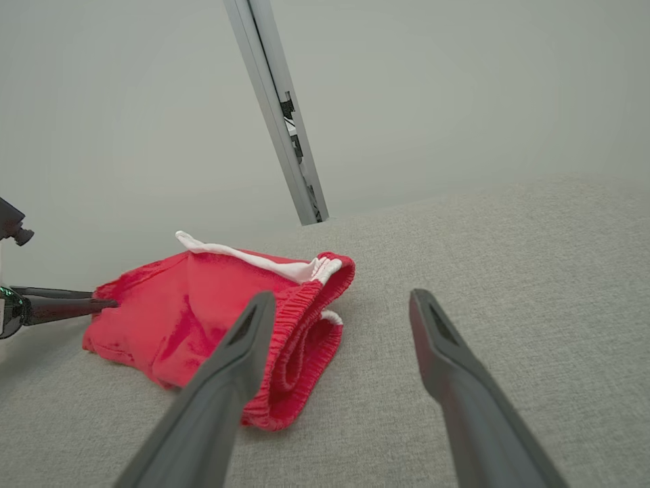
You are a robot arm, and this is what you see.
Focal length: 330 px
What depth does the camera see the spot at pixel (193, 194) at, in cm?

In camera coordinates, the spot at pixel (193, 194) has a depth of 71.3 centimetres.

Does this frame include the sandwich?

Nope.

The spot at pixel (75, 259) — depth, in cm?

The camera is separated from the spot at pixel (75, 259) by 78.9 centimetres.

